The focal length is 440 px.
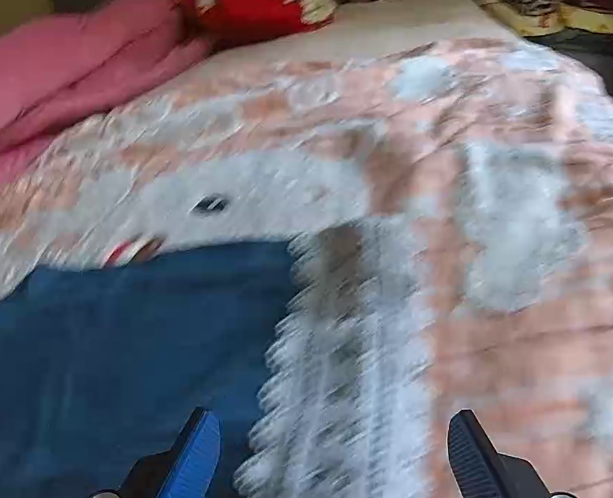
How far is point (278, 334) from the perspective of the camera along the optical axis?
0.645ft

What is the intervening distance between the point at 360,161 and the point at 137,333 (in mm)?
219

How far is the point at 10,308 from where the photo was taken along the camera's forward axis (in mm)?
276

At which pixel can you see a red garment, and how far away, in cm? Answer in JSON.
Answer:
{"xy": [260, 6], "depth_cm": 100.0}

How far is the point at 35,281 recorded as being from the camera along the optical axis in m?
0.291

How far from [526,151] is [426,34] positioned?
0.589 m

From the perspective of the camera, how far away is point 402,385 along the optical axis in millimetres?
160

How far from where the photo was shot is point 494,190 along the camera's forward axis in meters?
0.264

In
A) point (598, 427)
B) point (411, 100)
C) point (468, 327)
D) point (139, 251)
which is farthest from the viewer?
point (411, 100)

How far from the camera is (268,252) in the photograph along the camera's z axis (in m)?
0.237

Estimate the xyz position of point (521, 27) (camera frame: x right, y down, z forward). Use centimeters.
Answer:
(70.0, -78.0, 120.8)

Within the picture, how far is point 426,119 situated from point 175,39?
0.987 meters

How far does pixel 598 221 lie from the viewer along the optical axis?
8.85 inches

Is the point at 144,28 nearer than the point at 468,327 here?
No

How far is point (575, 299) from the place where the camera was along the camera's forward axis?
0.617ft

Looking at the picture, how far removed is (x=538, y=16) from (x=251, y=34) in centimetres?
95.6

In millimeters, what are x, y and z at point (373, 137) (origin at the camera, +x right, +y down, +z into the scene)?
(57, -100, 374)

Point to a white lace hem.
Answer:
[338, 410]

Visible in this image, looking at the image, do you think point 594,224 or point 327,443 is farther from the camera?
point 594,224
